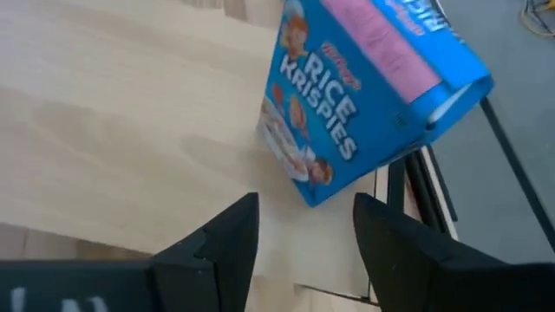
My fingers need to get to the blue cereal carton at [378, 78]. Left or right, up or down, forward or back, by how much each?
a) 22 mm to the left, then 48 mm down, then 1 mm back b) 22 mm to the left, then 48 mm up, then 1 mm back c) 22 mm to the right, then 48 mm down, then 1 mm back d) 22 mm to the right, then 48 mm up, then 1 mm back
d

